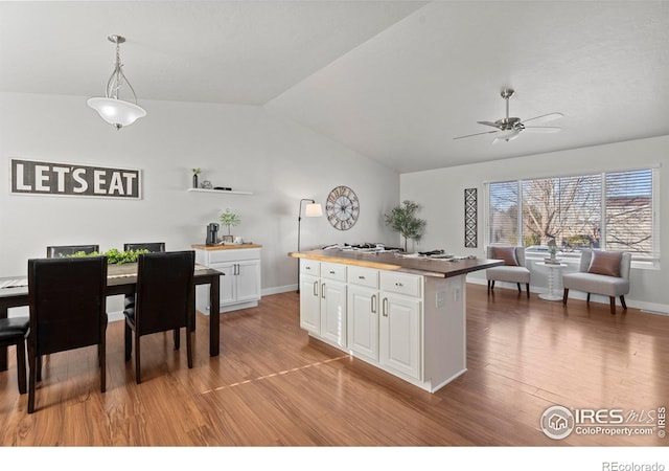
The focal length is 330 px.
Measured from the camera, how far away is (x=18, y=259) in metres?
3.64

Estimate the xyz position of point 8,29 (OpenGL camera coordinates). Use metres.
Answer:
(-2.41, 1.52, -2.44)

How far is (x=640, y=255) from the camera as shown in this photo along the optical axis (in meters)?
4.59

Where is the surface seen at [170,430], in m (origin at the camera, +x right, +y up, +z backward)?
(-0.94, -1.13, -1.90)

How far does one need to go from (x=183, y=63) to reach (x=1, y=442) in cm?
328

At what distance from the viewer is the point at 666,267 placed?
436cm

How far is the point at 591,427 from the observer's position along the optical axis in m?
1.92

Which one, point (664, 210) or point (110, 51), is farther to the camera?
point (664, 210)

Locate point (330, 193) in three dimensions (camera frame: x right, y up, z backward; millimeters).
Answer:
(-71, 818, -6359)

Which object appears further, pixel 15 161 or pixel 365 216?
pixel 365 216

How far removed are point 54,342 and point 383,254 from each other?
2628mm

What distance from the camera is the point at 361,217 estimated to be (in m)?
6.90

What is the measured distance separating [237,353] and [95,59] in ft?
9.79

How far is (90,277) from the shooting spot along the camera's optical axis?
7.45 feet

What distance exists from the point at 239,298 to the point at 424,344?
3.02 metres

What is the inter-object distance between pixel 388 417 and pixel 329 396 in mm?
444

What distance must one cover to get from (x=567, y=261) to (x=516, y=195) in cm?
136

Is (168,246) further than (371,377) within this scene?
Yes

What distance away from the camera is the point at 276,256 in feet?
18.5

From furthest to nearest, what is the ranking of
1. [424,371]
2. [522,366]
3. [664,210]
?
[664,210], [522,366], [424,371]

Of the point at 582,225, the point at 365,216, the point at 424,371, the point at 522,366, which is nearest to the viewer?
the point at 424,371

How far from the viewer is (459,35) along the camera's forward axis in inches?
121

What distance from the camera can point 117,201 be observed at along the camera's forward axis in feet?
13.8
